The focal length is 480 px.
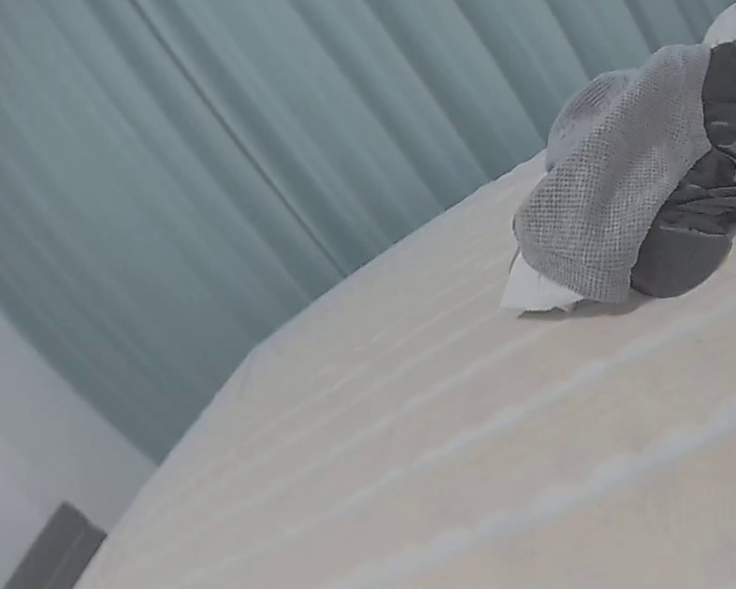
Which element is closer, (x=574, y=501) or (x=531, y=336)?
(x=574, y=501)

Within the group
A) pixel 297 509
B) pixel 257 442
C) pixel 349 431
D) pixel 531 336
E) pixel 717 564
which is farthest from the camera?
pixel 257 442

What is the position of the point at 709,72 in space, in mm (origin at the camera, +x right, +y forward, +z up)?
(212, 275, 167)

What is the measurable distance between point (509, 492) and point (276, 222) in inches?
64.58

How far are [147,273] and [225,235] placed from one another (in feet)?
1.372

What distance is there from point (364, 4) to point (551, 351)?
1.446m

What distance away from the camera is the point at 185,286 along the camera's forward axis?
1.976m

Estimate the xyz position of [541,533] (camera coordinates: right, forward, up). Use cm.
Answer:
(6.5, 16.8, -9.3)

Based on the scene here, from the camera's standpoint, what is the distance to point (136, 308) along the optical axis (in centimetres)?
209.2

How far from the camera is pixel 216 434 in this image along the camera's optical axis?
35.82 inches

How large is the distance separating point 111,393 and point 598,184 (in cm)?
256.6

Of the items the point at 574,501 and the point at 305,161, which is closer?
the point at 574,501

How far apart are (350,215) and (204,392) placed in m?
1.060

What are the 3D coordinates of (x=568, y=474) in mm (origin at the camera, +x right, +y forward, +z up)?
(83, 185, -75)

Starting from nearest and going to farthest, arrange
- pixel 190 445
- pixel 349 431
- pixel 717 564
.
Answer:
pixel 717 564 < pixel 349 431 < pixel 190 445

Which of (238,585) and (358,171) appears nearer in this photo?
(238,585)

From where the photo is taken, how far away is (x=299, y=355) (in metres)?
0.905

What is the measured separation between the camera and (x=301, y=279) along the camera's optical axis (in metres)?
1.821

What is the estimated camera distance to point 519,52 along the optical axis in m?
1.342

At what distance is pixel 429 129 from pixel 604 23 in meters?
0.585

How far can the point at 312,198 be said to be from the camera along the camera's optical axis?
1697 millimetres

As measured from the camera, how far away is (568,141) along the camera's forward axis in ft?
1.081

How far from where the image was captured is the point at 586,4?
1.234 meters
